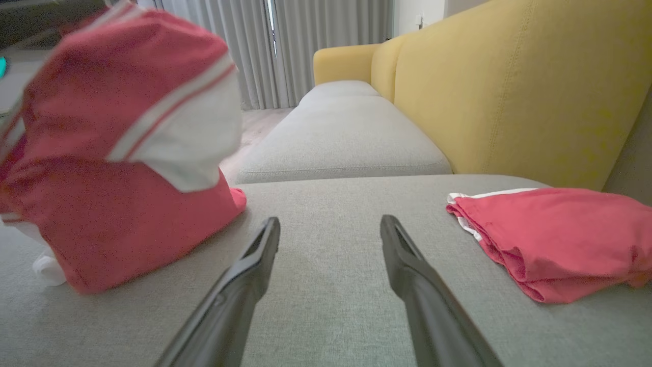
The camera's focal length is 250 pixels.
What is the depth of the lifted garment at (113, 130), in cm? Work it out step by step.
Actual span ≈ 19.0 cm
Edges: (57, 45), (191, 249)
Span in pixels = √((191 - 57)² + (249 - 45)²) = 244 px
Depth = focal length · actual span / span in pixels = 250 · 19.0 / 244 = 19.5 cm
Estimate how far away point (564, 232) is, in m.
0.23
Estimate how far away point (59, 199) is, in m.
0.18
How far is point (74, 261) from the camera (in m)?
0.20
